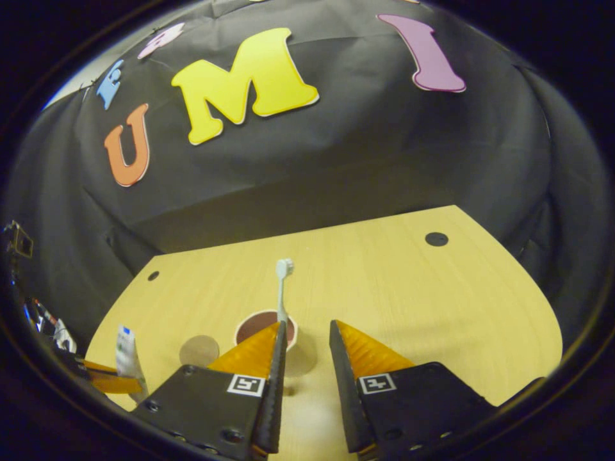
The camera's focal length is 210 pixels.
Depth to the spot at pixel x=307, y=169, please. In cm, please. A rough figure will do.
48 cm
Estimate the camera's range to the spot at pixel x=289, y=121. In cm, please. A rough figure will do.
42 cm
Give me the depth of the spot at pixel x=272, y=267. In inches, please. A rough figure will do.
18 in
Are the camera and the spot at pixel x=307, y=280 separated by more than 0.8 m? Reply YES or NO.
NO
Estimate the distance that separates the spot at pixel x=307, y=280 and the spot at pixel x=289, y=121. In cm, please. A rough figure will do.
40 cm
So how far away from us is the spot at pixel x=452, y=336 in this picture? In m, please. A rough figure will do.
0.19 m
